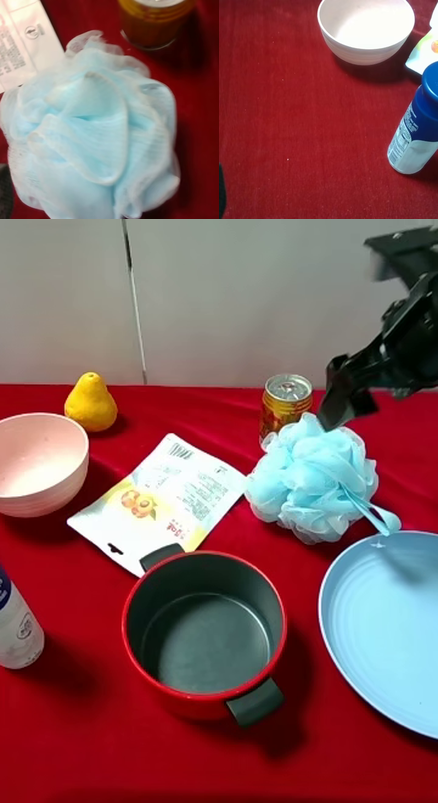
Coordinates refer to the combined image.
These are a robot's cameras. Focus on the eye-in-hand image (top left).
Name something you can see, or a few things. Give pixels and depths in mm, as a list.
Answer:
- pouf [95,132]: 165 mm

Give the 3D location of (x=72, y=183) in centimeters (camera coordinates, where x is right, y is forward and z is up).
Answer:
(-2.2, 16.5, -4.3)

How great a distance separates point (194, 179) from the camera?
265 millimetres

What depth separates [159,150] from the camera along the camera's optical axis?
0.174m

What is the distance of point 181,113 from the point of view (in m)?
0.271

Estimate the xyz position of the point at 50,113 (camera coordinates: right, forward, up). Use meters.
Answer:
(-0.036, 0.169, -0.003)

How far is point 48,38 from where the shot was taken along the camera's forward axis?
0.274 meters

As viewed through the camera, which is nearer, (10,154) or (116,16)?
(10,154)

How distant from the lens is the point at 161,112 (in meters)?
0.186

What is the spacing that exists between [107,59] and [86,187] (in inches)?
3.34

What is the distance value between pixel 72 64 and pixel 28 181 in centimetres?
8.3

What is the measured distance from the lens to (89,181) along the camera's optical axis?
164mm

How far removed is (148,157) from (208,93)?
0.435 feet

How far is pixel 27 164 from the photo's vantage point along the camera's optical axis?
177mm

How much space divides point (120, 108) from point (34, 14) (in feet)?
0.529

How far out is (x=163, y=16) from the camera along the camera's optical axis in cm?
20.4

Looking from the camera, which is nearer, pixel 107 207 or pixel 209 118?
pixel 107 207

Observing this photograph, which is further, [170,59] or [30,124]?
[170,59]
